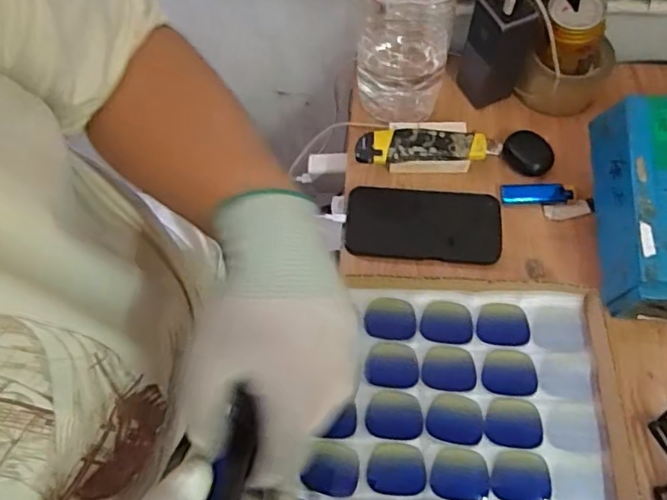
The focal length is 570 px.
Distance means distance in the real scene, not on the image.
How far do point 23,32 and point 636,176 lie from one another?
488 millimetres

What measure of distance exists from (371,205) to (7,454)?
0.426m

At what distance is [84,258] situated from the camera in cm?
32.1

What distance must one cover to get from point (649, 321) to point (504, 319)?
15.1 centimetres

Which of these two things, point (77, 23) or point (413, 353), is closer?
point (77, 23)

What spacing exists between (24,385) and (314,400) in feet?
0.527

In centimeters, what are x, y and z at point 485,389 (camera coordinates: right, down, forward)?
(13.9, 12.8, 52.6)

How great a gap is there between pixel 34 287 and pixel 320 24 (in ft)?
1.851

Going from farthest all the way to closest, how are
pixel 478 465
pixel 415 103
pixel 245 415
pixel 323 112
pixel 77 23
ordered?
pixel 323 112, pixel 415 103, pixel 478 465, pixel 77 23, pixel 245 415

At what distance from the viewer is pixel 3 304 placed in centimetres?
27.5

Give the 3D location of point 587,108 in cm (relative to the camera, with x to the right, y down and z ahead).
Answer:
(30.2, -16.8, 68.0)

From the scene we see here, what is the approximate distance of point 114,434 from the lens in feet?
1.173

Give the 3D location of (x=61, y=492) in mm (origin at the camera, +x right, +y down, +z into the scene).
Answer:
(-163, 145, 343)

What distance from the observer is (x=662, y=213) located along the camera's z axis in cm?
50.9

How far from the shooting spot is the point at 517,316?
0.554 m

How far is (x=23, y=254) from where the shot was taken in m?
0.281

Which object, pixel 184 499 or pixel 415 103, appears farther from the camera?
pixel 415 103

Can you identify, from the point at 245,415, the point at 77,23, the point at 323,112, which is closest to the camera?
the point at 245,415

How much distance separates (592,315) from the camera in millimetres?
537

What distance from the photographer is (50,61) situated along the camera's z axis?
12.15 inches

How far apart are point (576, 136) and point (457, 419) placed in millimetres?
388

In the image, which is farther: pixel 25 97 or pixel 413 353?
pixel 413 353

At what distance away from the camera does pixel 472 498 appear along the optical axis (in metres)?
0.488
